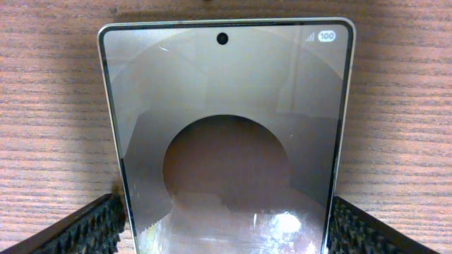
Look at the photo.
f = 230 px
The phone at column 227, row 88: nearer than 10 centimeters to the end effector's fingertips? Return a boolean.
True
